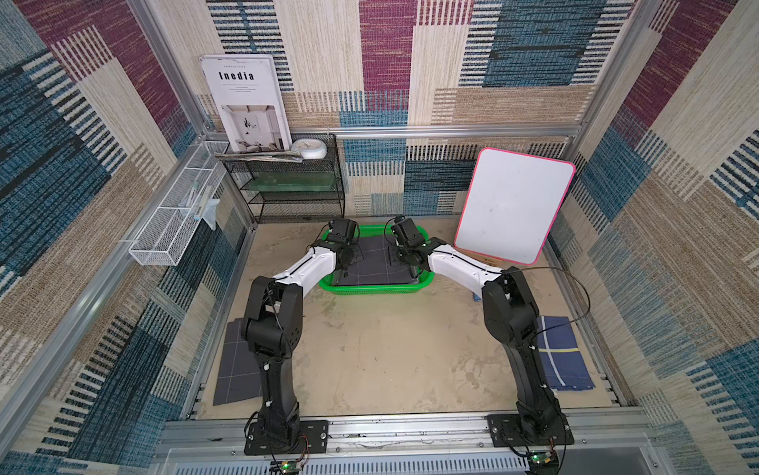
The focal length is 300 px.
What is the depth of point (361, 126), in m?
0.96
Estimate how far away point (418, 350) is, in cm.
89.4
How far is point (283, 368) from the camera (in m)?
0.57
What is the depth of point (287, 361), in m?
0.59
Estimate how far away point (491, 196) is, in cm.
95.6
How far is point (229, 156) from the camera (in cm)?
80.8
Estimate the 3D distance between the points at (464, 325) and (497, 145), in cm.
61.4
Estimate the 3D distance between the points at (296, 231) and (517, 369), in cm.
89.4
